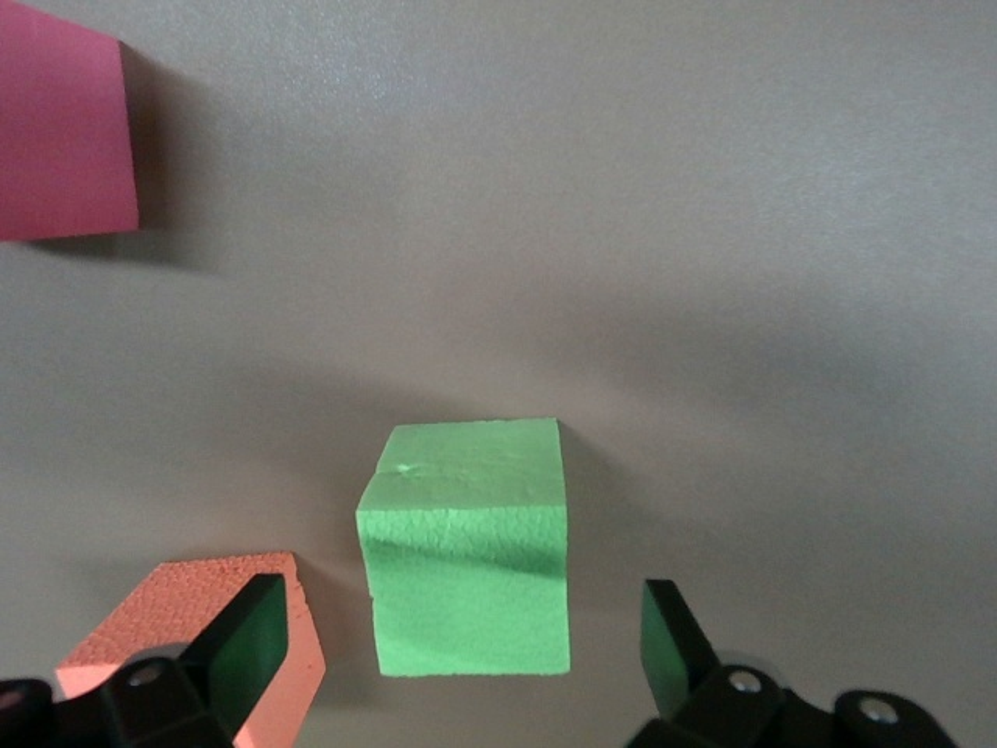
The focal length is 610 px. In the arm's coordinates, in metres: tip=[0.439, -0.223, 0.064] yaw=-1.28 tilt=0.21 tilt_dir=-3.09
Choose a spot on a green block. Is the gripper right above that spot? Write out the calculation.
Green block: pixel (468, 546)
Going straight down, the gripper lands at: (470, 581)
Error right in the picture ≈ 0.000 m
Error up in the picture ≈ 0.011 m
Picture right, in the arm's axes = (cos(yaw), sin(yaw)) = (cos(-1.28), sin(-1.28)) = (0.287, -0.958)
Picture up, in the arm's axes = (-sin(yaw), cos(yaw)) = (0.958, 0.287)
Move = error right × picture right + error up × picture up = 0.000 × (0.287, -0.958) + 0.011 × (0.958, 0.287) = (0.011, 0.003) m
New position = tip + move = (0.439, -0.223) + (0.011, 0.003) = (0.450, -0.220) m
Length of the move = √(0.011² + 0.003²) = 0.011 m
Lined up (within 0.02 m)? 0.011 < 0.02, so yes
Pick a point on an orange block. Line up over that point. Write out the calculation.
Orange block: pixel (195, 592)
Going straight down, the gripper lands at: (470, 581)
Error right in the picture ≈ -0.110 m
Error up in the picture ≈ -0.035 m
Picture right, in the arm's axes = (cos(yaw), sin(yaw)) = (cos(-1.28), sin(-1.28)) = (0.287, -0.958)
Picture up, in the arm's axes = (-sin(yaw), cos(yaw)) = (0.958, 0.287)
Move = error right × picture right + error up × picture up = -0.110 × (0.287, -0.958) + (-0.035) × (0.958, 0.287) = (-0.065, 0.095) m
New position = tip + move = (0.439, -0.223) + (-0.065, 0.095) = (0.374, -0.128) m
Length of the move = √((-0.065)² + 0.095²) = 0.115 m
Lined up to begin with (within 0.02 m)? 0.115 ≥ 0.02, so no
